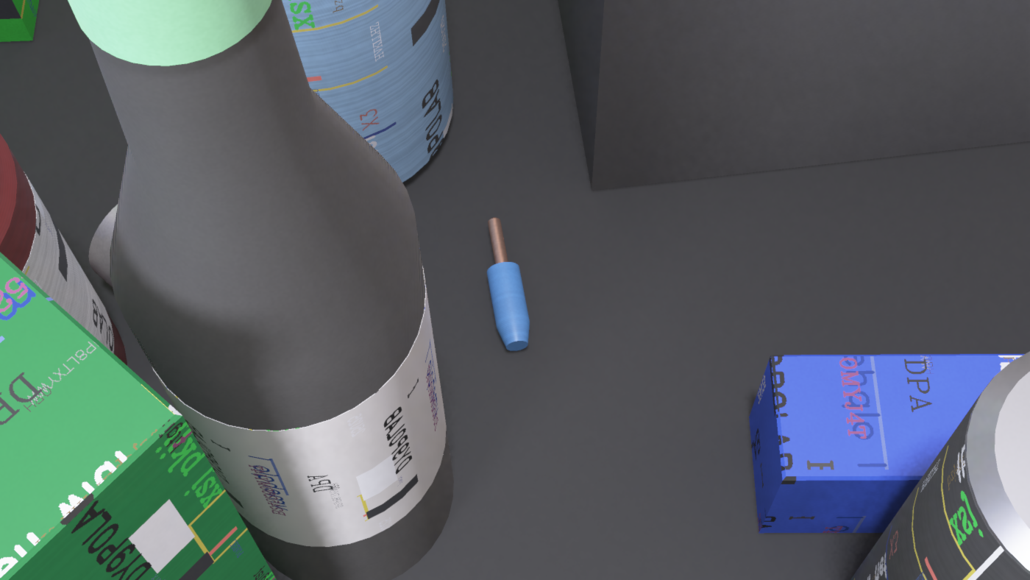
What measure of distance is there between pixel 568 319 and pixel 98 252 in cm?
13.9

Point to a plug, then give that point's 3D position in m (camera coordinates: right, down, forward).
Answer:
(507, 293), at (-0.002, 0.001, 0.410)

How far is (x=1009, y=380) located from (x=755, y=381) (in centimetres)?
14.8

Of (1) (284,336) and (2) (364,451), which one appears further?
(2) (364,451)

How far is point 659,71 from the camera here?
0.386 meters

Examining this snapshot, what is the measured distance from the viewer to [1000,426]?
0.837 feet

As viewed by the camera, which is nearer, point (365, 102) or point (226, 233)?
point (226, 233)

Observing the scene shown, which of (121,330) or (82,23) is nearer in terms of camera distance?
(82,23)

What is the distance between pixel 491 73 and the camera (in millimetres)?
460

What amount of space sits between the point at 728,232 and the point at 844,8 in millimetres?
85

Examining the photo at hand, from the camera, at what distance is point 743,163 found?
0.434 meters

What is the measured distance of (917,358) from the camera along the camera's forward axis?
36.2 centimetres

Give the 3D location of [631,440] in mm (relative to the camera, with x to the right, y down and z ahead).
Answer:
(33, 43, 398)

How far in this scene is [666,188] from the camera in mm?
438

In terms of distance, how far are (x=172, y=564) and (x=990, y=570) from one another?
0.154 metres

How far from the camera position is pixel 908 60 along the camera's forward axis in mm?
397

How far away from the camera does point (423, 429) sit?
1.051 ft

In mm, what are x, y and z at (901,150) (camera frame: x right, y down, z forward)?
(122, -44, 439)
